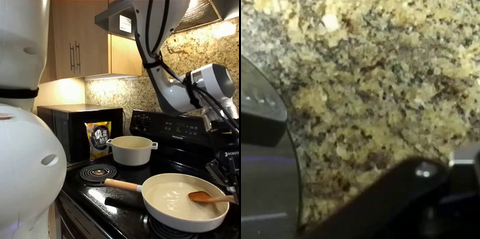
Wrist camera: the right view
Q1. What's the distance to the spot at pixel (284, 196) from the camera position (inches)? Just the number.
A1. 13.9

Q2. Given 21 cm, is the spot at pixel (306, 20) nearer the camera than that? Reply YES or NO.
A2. NO.

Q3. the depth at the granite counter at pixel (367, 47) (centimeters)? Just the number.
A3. 41.4

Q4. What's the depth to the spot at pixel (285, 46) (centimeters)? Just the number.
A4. 43.5

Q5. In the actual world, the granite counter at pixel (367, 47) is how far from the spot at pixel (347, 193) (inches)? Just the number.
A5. 4.7

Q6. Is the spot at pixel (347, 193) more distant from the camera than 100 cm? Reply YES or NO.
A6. NO.

